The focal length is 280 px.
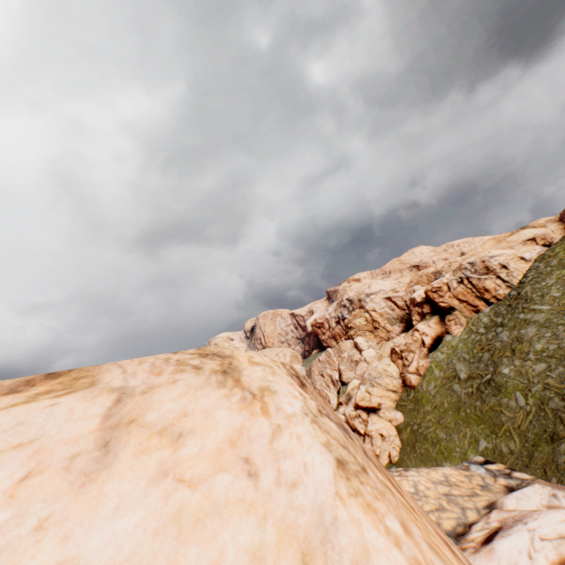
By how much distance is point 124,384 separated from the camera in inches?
149

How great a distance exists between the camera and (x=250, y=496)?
277 centimetres

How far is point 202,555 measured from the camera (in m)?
2.25

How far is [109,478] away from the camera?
8.61 ft

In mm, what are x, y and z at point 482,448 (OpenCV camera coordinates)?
(15494, 12895, 21891)

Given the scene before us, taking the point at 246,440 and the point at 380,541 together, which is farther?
the point at 246,440

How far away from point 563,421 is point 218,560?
25743 millimetres

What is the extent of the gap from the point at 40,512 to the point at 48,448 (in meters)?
0.64

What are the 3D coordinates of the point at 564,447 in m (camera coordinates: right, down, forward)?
(17.21, 10.04, 17.23)

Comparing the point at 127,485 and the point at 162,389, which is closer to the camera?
the point at 127,485

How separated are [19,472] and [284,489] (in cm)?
242

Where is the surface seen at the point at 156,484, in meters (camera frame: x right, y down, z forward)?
(-1.19, 1.91, 2.67)

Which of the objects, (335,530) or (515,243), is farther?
(515,243)

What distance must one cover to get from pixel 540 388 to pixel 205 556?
2860 cm

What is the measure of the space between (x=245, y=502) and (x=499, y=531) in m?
5.31

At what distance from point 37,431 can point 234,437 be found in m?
2.01

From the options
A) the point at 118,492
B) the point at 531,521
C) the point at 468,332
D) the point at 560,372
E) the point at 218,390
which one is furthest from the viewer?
the point at 468,332

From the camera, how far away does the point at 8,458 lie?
2578 mm

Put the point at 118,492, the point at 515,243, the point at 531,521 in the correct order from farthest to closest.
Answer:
the point at 515,243 > the point at 531,521 > the point at 118,492

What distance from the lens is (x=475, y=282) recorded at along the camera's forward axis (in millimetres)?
34031

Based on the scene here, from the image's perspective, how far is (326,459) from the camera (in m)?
3.39

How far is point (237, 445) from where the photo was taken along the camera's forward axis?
328cm

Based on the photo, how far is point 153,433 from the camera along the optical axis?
3.16 meters
